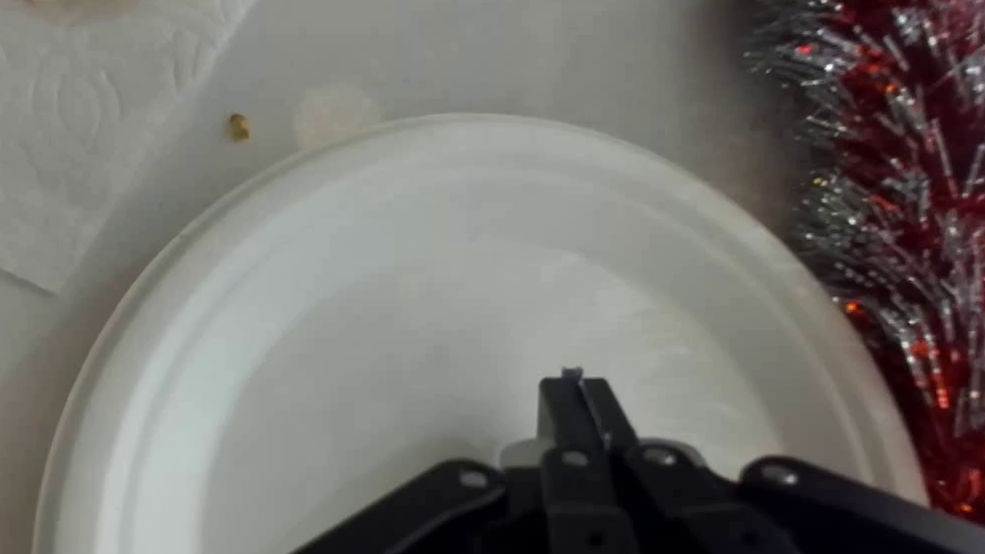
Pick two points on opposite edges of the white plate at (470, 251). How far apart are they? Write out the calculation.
Physical span: about 20.1 cm
Edges: (48, 467), (805, 273)
Span in pixels = sqrt((805 - 48)^2 + (467 - 273)^2) = 781 px
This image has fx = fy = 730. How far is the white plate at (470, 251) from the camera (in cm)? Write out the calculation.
Depth = focal length * physical span / span in pixels = 730 * 20.1 / 781 = 18.8 cm
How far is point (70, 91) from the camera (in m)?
0.20
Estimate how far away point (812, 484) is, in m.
0.12
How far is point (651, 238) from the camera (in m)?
0.21
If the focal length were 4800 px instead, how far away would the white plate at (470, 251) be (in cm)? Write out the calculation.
Depth = focal length * physical span / span in pixels = 4800 * 20.1 / 781 = 123.5 cm
